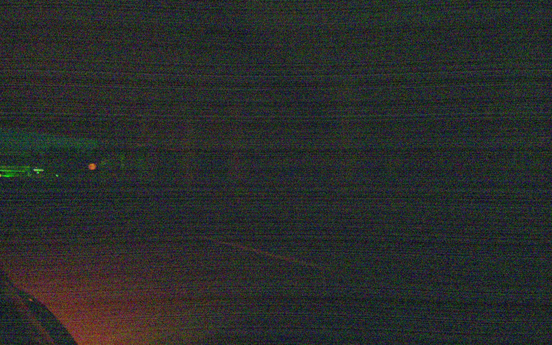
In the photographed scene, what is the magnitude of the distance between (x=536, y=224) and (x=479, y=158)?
25.7 m

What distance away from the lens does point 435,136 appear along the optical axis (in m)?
28.6

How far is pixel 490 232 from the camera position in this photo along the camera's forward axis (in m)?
6.80

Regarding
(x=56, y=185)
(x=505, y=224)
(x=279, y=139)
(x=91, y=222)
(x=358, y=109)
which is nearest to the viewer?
(x=505, y=224)

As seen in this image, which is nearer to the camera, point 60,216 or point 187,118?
point 60,216

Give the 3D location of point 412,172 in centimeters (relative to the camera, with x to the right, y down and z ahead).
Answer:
(1456, 7, 2966)

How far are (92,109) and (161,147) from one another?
6153 mm

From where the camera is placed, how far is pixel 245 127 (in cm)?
1490

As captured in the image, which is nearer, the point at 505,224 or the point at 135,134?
the point at 505,224

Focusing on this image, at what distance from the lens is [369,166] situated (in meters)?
35.0

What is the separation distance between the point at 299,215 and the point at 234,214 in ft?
7.82

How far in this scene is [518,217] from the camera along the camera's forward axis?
6040 mm

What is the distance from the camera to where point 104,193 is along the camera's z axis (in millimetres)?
24721

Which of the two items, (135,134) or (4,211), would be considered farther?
(135,134)

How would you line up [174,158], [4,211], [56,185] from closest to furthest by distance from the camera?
[4,211] < [56,185] < [174,158]

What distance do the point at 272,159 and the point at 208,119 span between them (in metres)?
30.1

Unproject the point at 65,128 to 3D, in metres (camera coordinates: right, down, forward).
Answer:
(-14.77, -2.99, 20.53)

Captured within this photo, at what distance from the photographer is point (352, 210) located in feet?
33.7

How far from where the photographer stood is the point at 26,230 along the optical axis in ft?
26.3

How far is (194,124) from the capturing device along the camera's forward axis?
18.3m

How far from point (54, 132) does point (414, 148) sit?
34.7 meters

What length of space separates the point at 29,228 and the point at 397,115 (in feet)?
63.7

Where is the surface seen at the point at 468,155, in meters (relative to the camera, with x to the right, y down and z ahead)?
(19.81, -1.53, 28.83)
